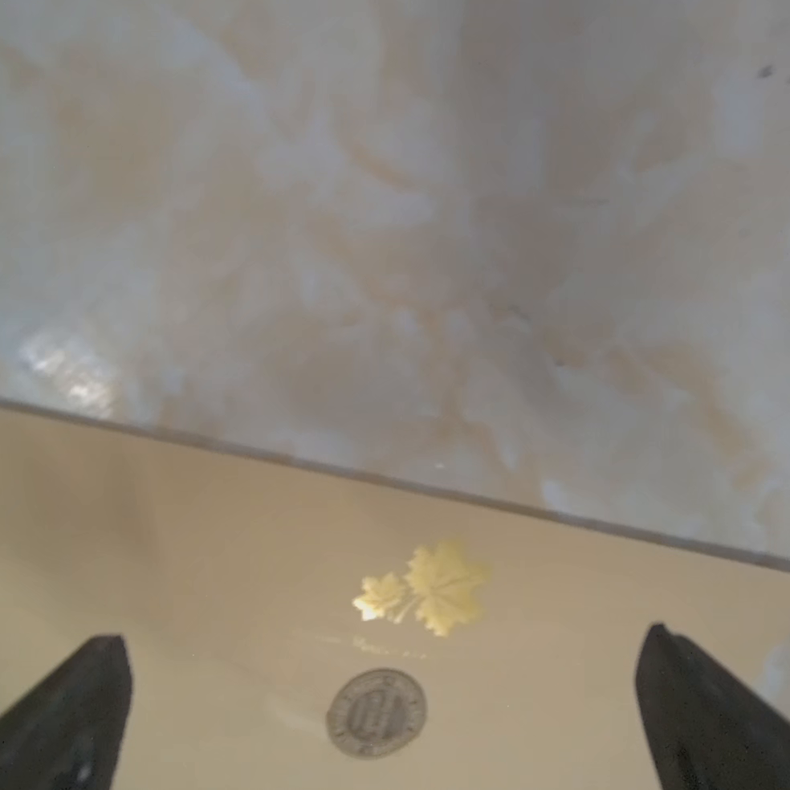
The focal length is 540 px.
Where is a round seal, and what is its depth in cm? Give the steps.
Location: (376, 713)
Opposite edges: (328, 735), (423, 691)
Apparent span = √((423 − 328)² + (735 − 691)²) = 105 px
True span ≈ 2.6 cm
Distance = focal length × true span / apparent span = 540 × 2.6 / 105 = 13.4 cm
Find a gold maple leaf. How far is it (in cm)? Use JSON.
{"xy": [424, 584], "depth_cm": 13.1}
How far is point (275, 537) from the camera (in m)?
0.123
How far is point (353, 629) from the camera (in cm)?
13.0
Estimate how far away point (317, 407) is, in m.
0.119
